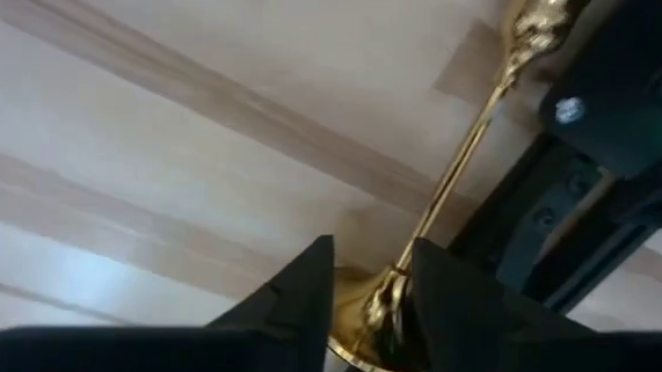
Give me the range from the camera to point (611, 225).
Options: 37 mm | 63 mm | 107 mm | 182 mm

182 mm

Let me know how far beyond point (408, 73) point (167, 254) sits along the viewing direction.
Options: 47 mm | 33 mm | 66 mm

33 mm

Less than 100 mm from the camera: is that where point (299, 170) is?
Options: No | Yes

No

